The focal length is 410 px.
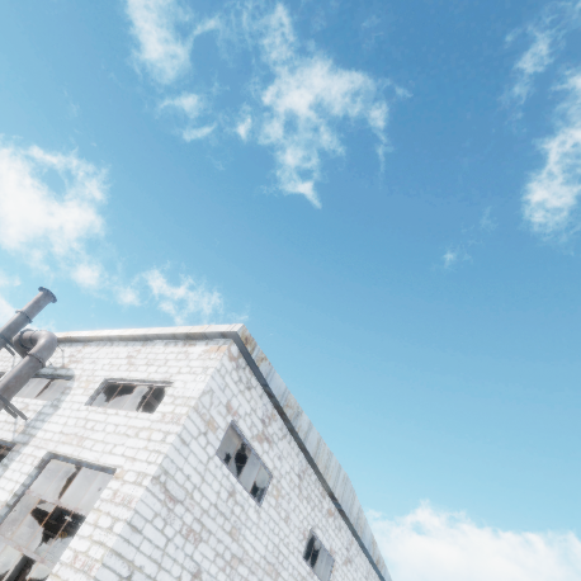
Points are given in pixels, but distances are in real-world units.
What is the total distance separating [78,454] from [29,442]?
7.67 ft

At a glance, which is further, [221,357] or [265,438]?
[265,438]

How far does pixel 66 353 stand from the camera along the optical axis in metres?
13.8

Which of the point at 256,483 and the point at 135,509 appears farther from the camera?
the point at 256,483

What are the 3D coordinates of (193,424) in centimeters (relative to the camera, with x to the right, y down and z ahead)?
(-233, 327, 918)

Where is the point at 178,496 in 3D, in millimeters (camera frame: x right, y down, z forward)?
(-2537, 4706, 8506)

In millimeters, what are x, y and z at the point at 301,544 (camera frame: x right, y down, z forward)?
(320, 8750, 13162)

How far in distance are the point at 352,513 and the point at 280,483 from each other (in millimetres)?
5911

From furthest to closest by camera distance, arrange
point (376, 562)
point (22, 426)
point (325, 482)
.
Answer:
point (376, 562) > point (325, 482) > point (22, 426)

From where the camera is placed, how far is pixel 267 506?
11.6m

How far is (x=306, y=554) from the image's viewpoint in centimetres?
2136

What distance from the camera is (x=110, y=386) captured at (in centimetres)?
1239

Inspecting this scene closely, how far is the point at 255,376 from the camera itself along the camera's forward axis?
11621mm

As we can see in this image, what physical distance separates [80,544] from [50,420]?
15.8 ft

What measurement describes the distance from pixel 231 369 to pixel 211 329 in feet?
4.24

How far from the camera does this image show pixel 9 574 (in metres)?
27.3

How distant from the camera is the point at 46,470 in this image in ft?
31.5

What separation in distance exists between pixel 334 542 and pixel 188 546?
8.94 metres

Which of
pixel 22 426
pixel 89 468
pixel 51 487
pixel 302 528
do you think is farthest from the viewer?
pixel 302 528

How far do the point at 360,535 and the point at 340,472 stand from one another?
3.87 meters

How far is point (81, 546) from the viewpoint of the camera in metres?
7.12

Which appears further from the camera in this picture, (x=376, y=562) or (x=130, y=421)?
(x=376, y=562)

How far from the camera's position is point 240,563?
1021cm
